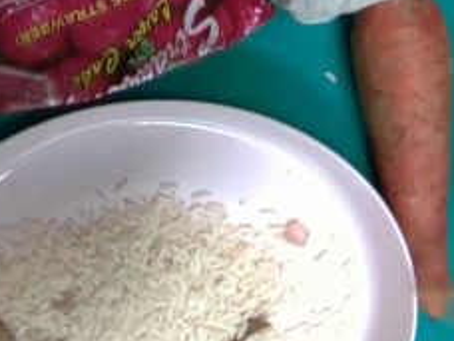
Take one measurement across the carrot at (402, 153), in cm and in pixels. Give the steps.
Real size ≈ 2.4 cm
Edges: (375, 159), (451, 145)
Apparent size = √((451 − 375)² + (159 − 145)²) = 77 px
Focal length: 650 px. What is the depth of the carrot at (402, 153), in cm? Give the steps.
Distance = focal length × real size ÷ apparent size = 650 × 2.4 ÷ 77 = 20.3 cm
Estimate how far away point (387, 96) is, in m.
0.198
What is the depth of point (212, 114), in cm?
19.5
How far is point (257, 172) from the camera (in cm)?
21.8
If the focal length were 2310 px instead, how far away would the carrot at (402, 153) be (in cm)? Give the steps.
Distance = focal length × real size ÷ apparent size = 2310 × 2.4 ÷ 77 = 72.0 cm
